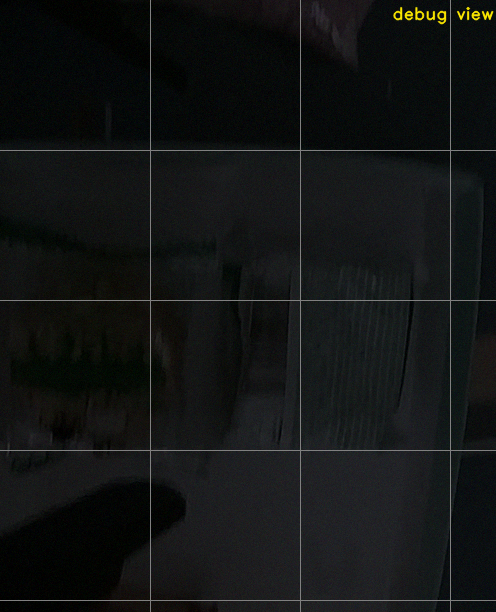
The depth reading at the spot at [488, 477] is 226 mm.
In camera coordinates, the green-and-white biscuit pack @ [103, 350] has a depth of 158 mm.
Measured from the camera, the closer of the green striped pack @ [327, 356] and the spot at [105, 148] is the spot at [105, 148].
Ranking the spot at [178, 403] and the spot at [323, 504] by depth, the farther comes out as the spot at [323, 504].
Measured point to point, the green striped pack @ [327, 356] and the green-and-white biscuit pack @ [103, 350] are 63 mm apart.
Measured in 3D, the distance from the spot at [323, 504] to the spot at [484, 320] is 93 mm.
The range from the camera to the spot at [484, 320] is 209 mm.
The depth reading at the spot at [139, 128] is 172 mm.
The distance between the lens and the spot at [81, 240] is 174 mm.
